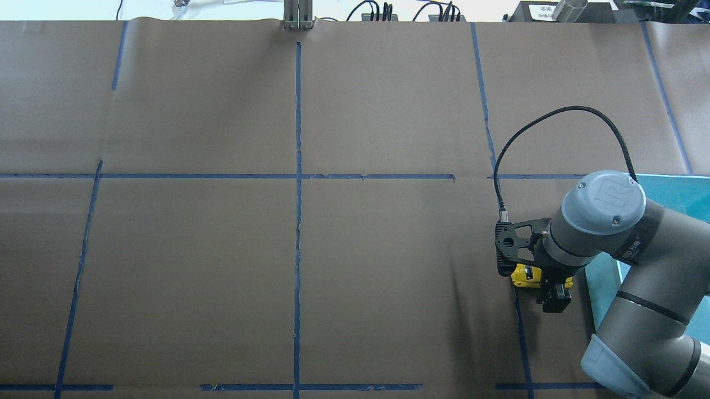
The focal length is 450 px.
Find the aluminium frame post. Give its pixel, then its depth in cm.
(298, 14), 99.1 cm
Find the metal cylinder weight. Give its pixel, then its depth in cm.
(565, 11), 108.0 cm
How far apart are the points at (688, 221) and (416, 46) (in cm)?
68.7
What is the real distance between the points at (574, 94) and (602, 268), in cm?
42.0
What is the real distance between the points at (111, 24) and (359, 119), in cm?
61.8
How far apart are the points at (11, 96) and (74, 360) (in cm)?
59.4
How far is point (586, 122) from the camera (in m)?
0.95
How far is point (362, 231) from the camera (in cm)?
85.5
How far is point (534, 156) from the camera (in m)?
0.92
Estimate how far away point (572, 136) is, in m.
0.94
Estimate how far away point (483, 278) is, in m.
0.82
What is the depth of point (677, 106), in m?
0.97
